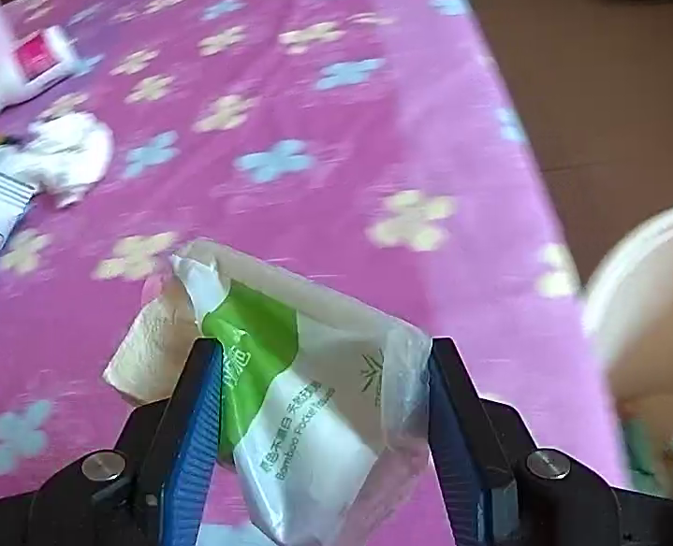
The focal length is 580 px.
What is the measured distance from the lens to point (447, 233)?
26.2 cm

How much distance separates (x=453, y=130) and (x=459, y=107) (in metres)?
0.022

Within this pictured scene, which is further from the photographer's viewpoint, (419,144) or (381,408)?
(419,144)

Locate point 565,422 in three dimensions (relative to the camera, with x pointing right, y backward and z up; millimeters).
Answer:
(83, -195, -56)

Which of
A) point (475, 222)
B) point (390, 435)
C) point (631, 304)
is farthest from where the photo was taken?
point (631, 304)

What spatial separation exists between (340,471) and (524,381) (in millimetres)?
122

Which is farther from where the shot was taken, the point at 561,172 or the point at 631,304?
the point at 561,172

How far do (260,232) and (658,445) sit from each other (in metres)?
0.411

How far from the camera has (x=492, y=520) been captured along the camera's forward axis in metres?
0.074

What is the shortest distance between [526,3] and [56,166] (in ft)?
4.167

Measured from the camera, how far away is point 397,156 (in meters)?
0.304

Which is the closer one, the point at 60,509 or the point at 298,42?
the point at 60,509

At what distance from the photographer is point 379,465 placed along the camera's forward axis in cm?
10.7

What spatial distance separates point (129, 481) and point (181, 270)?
71mm

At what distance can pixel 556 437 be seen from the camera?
19.2 cm

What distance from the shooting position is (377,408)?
108mm

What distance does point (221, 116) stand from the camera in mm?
366

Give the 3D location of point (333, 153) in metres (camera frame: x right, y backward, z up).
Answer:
(-0.001, -0.317, 0.066)

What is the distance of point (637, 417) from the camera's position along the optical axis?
470mm

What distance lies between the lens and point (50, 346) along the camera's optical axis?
267mm

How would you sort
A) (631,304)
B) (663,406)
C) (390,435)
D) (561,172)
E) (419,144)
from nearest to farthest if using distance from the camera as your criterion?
(390,435) → (419,144) → (631,304) → (663,406) → (561,172)

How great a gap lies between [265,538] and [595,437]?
12.2 cm

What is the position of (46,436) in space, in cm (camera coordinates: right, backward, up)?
(-13.0, -23.2, -7.7)
